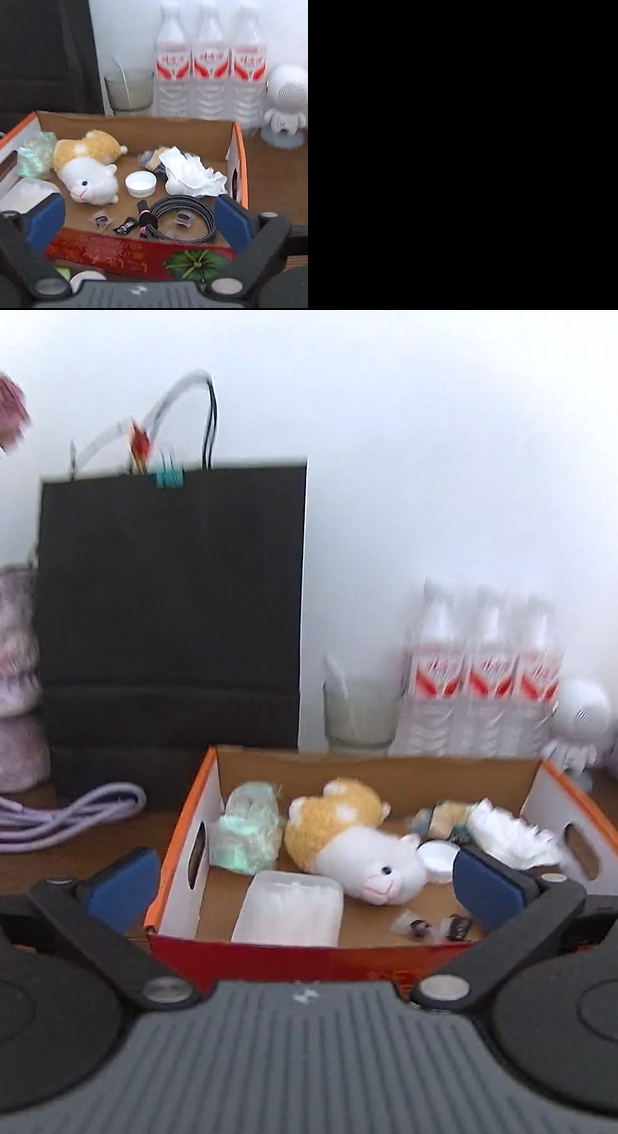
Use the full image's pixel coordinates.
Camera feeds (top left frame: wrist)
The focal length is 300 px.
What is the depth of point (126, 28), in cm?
50.6
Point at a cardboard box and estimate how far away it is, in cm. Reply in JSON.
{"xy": [239, 156], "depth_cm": 34.3}
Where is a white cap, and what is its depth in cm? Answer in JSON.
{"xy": [140, 184], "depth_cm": 38.7}
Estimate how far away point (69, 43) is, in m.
0.43
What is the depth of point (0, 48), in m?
0.45
